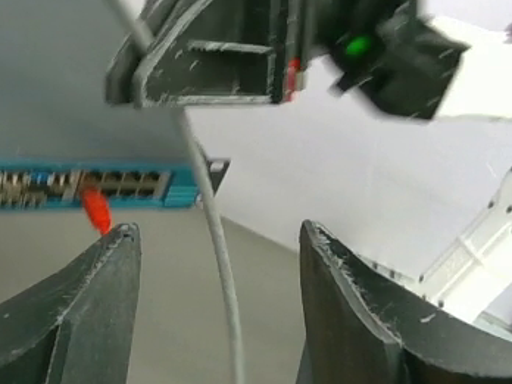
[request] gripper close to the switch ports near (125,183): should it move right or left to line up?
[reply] Left
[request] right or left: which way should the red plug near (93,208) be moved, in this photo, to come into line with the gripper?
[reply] Right
